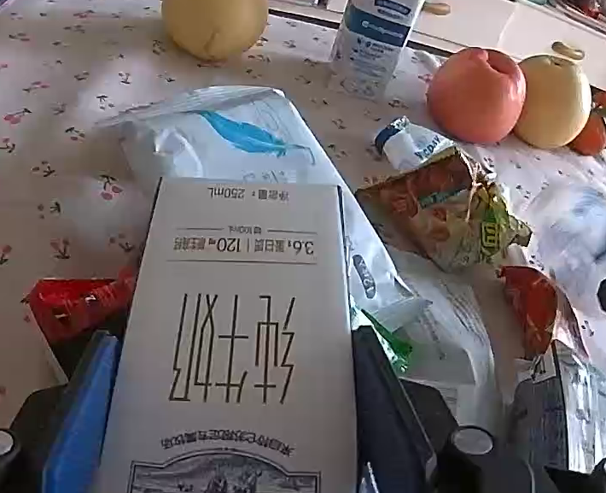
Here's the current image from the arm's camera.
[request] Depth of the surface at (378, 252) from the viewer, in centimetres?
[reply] about 23.0 cm
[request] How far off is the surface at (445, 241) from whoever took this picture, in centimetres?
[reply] about 27.4 cm
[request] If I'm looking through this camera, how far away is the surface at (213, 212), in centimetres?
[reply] about 14.5 cm
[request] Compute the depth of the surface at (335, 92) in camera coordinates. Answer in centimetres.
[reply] about 39.1 cm
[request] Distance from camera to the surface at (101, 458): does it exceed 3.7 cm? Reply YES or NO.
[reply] YES
